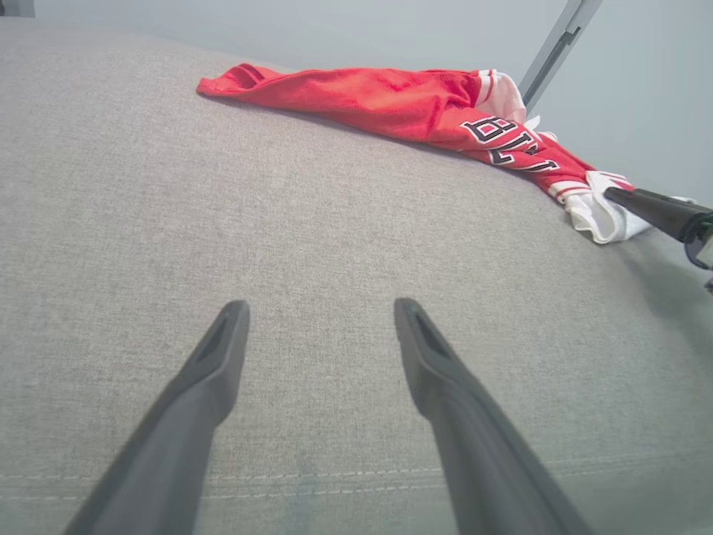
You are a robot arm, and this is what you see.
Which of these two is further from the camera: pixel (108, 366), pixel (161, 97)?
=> pixel (161, 97)
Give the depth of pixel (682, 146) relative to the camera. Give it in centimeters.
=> 91.8cm
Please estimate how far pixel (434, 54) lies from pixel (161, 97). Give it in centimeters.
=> 60.8cm
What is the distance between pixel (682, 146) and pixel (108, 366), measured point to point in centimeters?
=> 122.9cm
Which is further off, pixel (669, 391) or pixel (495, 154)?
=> pixel (495, 154)
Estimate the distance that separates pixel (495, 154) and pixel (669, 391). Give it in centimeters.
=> 22.8cm
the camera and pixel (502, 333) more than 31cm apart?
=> no
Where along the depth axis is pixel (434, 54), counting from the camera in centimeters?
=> 71.1cm
